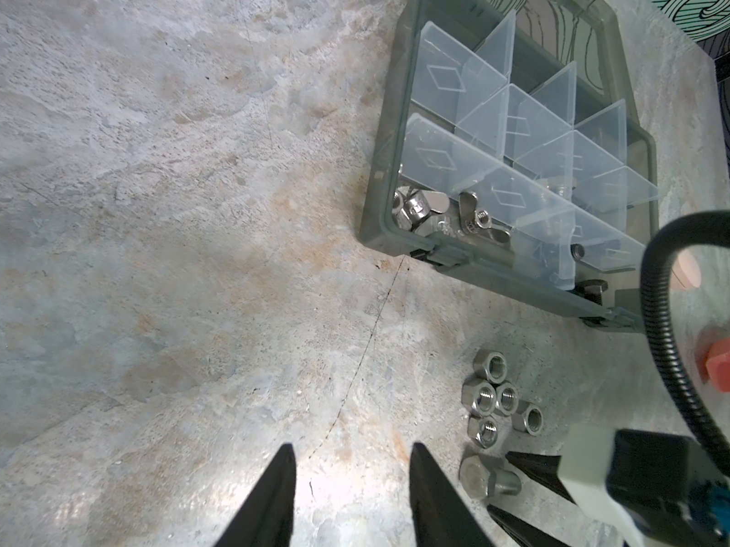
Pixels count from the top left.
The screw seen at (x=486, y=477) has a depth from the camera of 218mm.
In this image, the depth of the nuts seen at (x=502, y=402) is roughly 254mm.
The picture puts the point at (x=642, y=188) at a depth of 310mm.
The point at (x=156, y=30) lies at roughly 182mm from the camera.
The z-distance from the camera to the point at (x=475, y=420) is 237mm.
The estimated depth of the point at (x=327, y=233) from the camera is 212mm.
